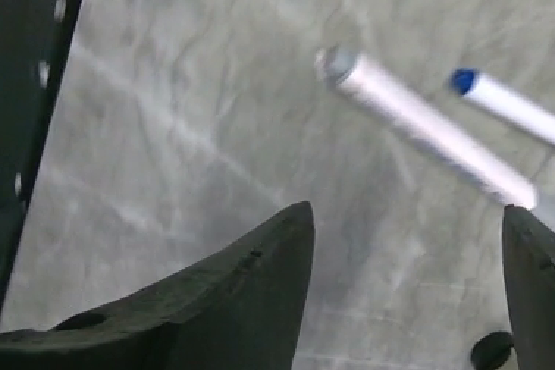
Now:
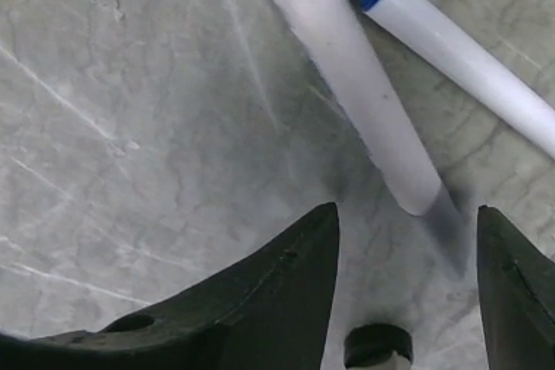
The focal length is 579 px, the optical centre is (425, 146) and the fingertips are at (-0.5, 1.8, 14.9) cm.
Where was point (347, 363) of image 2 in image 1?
out of view
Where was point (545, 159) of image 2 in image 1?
out of view
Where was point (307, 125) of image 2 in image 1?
[431, 181]
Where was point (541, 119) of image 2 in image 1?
out of view
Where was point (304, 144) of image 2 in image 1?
[430, 196]
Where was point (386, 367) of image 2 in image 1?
[509, 368]
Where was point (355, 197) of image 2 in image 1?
[466, 227]
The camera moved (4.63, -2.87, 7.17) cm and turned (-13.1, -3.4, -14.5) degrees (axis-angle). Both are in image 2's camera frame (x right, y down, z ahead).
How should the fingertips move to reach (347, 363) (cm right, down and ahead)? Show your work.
Match in image 1: out of view, so can't triangulate
Depth ≈ 19.2 cm
Right of the camera = (x - centre x) × depth / focal length = (347 - 425) × 19.2 / 579 = -2.6 cm
Down from the camera = (y - centre y) × depth / focal length = (363 - 146) × 19.2 / 579 = 7.2 cm
Offset = (right, down, depth) - fingertips = (-2.6, 7.2, 19.2) - (-0.5, 1.8, 14.9) = (-2.1, 5.4, 4.3) cm
Between the fingers? no
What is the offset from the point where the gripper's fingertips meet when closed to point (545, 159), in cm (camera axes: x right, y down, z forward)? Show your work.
Match in image 1: out of view, so can't triangulate
Depth ≈ 15.0 cm
Right of the camera = (x - centre x) × depth / focal length = (545 - 425) × 15.0 / 579 = 3.1 cm
Down from the camera = (y - centre y) × depth / focal length = (159 - 146) × 15.0 / 579 = 0.3 cm
Offset = (right, down, depth) - fingertips = (3.1, 0.3, 15.0) - (-0.5, 1.8, 14.9) = (3.6, -1.5, 0.1) cm
Between the fingers? maybe
